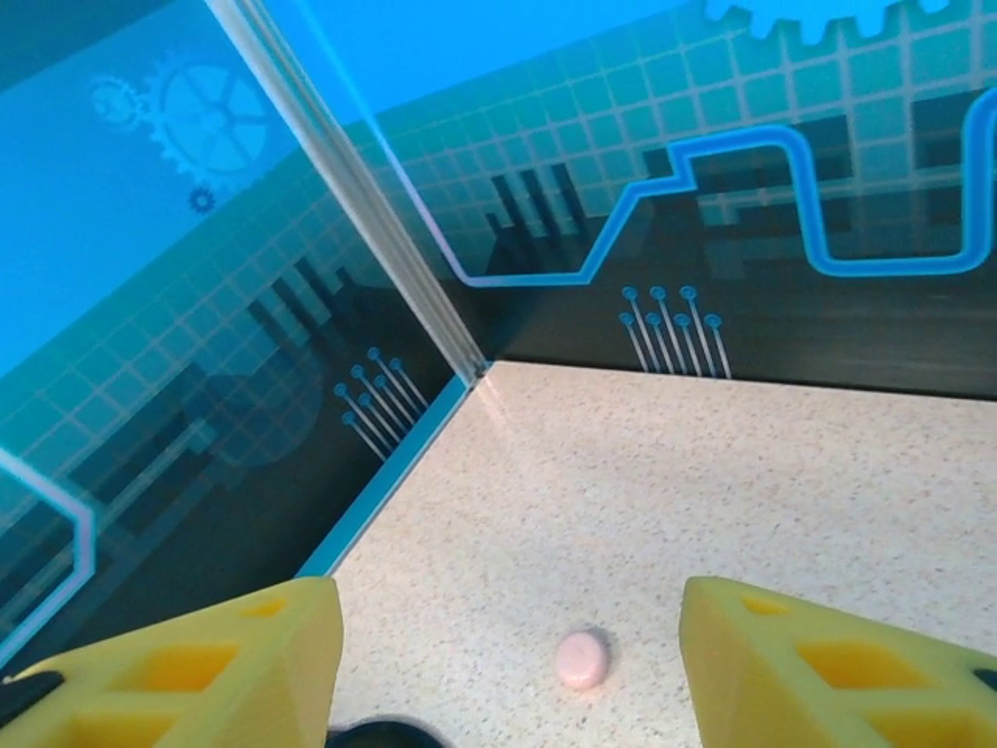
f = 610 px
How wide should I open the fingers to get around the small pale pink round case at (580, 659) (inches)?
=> Looks like 1.9 inches.
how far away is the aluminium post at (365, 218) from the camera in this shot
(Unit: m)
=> I'd say 0.845 meters.
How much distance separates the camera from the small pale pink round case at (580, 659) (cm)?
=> About 52.8 centimeters from the camera.
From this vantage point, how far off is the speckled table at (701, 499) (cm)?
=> That's 61.4 centimeters.
